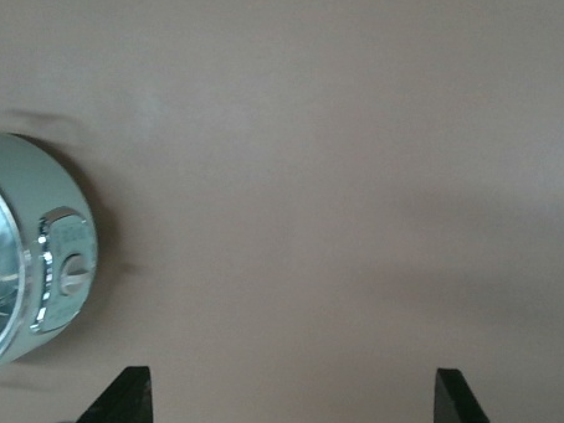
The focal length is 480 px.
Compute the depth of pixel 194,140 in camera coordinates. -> About 21.2 in.
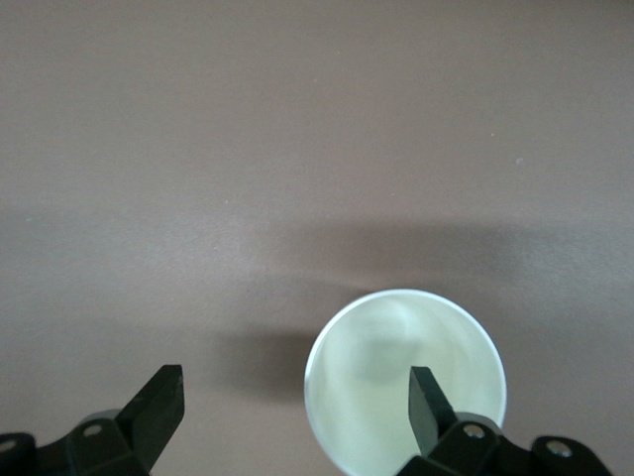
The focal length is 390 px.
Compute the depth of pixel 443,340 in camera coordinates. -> About 8.5 in.
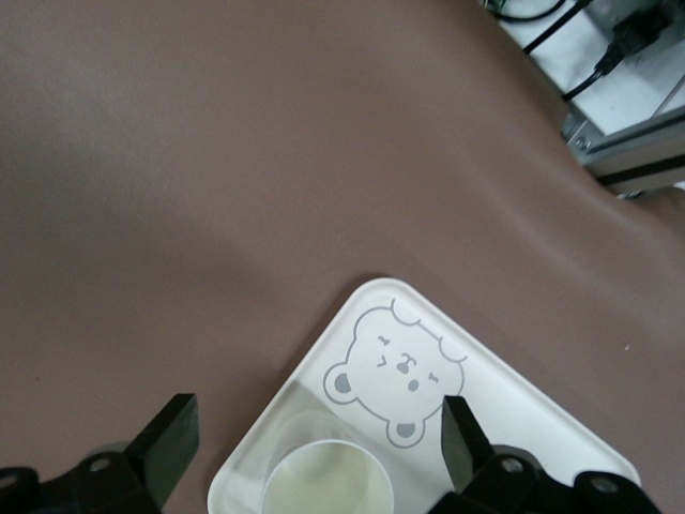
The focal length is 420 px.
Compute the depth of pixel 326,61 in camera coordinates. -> About 12.5 in.
